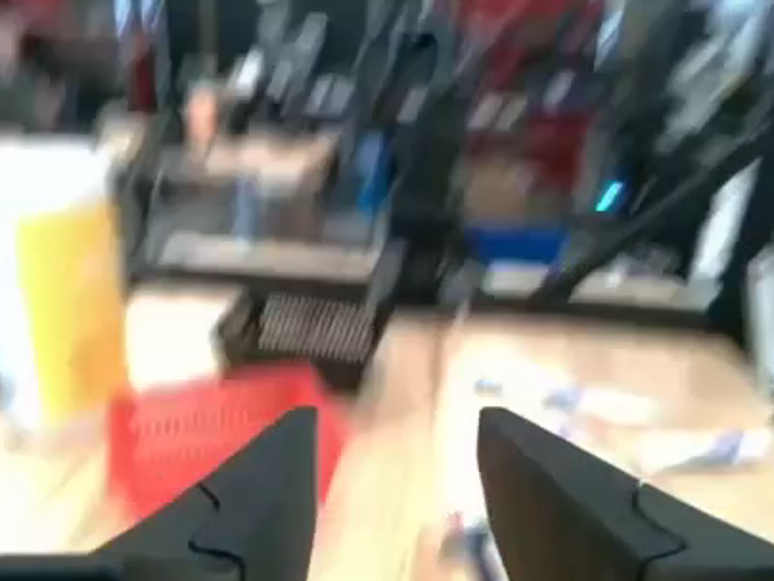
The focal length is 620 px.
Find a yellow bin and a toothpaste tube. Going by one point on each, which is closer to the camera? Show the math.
Yellow bin: at (27, 183), depth ≈ 42.1 cm
Toothpaste tube: at (730, 449), depth ≈ 49.6 cm
Compare the depths: 42.1 < 49.6
Answer: yellow bin
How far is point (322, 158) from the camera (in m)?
2.47
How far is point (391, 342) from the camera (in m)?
0.69
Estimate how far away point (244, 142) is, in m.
2.56
